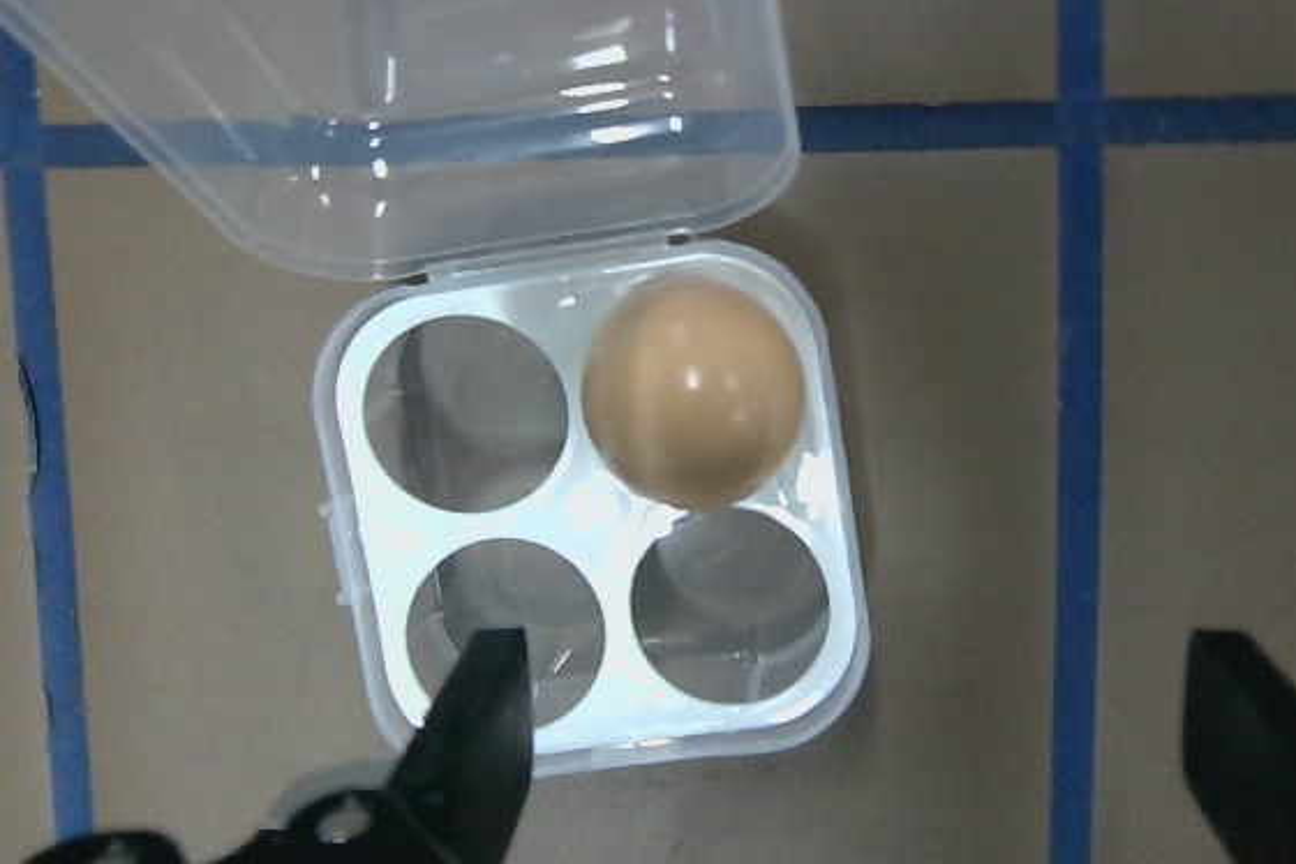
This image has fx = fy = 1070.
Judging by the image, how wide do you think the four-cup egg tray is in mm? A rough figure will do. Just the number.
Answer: 107
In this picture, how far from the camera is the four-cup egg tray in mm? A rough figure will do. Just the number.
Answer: 239
